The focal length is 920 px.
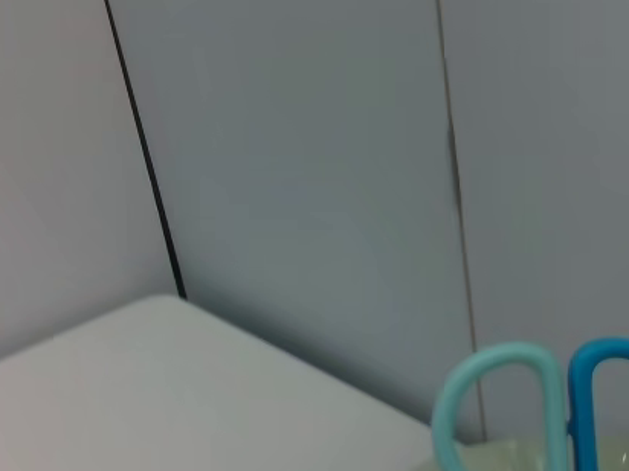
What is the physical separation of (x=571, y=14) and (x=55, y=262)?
0.535m

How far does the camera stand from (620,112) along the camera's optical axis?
0.406 metres

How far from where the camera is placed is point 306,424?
62.4cm

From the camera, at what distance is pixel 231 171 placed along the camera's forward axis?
71.8 centimetres

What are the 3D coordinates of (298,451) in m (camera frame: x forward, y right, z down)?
(0.597, -0.010, 0.139)

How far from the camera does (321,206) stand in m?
0.633

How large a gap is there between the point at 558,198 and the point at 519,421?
153 mm

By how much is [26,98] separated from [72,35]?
63 mm

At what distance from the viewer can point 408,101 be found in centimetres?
51.9

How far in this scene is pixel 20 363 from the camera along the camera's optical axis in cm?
77.6

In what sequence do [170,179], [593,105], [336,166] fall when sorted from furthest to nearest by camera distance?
[170,179] → [336,166] → [593,105]

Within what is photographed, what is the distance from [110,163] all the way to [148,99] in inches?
2.77

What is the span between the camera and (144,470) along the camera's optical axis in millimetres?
608

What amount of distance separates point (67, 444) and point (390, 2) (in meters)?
0.375

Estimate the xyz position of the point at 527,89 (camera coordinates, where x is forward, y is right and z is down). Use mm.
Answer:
(445, 103, -71)

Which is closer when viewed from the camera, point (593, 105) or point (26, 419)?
point (593, 105)

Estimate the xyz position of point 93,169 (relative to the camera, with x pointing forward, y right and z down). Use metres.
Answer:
(0.807, -0.189, -0.057)

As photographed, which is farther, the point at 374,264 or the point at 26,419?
the point at 26,419

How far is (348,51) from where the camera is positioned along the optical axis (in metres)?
0.546

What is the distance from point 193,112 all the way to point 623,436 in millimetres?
416

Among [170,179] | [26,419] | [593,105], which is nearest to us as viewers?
[593,105]

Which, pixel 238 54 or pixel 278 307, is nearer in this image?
pixel 238 54

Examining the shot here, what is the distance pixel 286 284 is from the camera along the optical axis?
715mm
